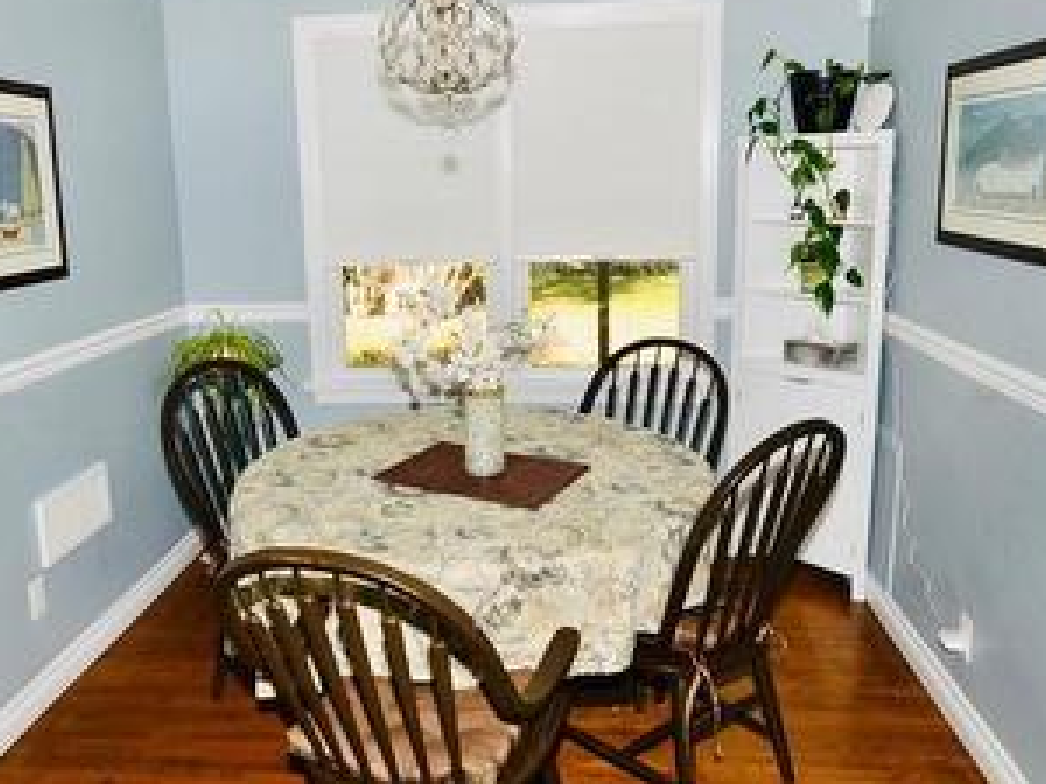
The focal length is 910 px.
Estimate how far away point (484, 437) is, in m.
2.36
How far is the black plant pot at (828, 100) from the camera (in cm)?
322.7
